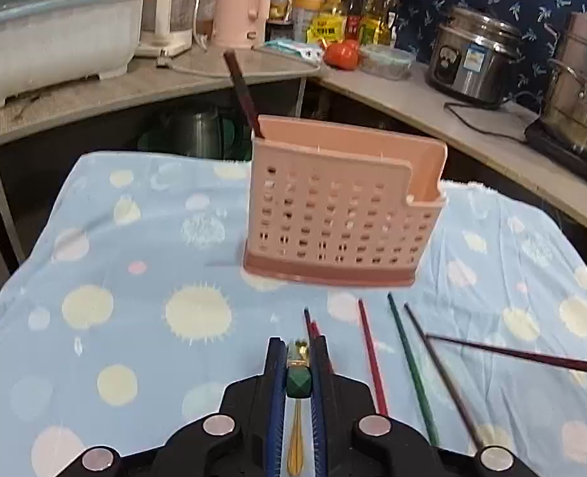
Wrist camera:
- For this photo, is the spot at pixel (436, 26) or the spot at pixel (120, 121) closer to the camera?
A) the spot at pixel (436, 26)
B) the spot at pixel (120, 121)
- B
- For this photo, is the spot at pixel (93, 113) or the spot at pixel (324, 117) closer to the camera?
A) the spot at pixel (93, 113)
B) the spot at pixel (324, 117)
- A
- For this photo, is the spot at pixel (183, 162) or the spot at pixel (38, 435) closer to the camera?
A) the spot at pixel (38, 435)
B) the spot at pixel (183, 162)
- A
